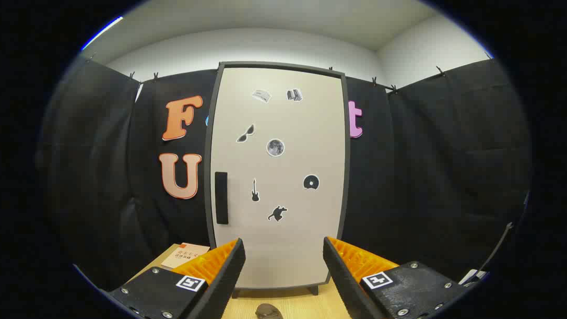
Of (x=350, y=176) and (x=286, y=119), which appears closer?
(x=286, y=119)

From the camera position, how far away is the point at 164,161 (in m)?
0.88

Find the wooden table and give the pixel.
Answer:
(308,314)

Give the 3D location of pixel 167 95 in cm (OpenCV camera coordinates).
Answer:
(-77.9, -51.1, 88.8)

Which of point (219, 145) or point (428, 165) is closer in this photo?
point (219, 145)

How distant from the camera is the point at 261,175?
0.40 m

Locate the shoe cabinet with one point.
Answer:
[277, 178]

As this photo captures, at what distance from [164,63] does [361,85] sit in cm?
162.1

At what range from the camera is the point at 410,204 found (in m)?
0.80

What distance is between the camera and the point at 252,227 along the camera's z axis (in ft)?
1.28

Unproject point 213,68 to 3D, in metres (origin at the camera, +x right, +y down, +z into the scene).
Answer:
(-0.506, -0.781, 1.017)

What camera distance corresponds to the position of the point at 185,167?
2.912 ft

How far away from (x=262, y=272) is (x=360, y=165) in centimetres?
92.6

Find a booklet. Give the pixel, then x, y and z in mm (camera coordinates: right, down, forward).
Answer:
[185,255], at (-414, 450, 520)

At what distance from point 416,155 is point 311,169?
82.8 centimetres

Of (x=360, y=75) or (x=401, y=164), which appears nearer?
(x=401, y=164)

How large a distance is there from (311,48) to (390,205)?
151.5cm

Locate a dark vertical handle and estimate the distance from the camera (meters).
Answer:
(221,198), 0.363 meters

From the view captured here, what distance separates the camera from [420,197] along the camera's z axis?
2.418ft

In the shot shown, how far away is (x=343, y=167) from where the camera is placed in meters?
0.43

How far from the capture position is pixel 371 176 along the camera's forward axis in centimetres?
104.7
